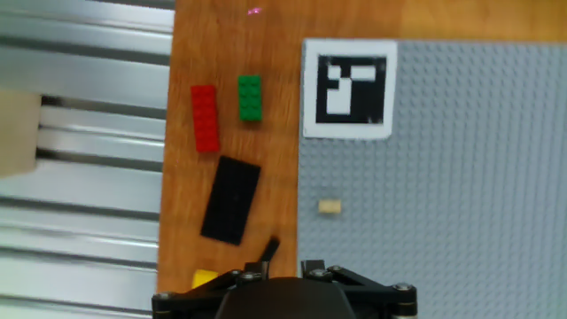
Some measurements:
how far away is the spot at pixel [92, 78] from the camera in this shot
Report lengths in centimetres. 30.1 cm
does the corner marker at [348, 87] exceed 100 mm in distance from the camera yes
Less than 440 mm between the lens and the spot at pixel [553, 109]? yes
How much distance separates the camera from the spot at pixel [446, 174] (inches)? 11.8 in
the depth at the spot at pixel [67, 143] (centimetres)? 30.8 cm
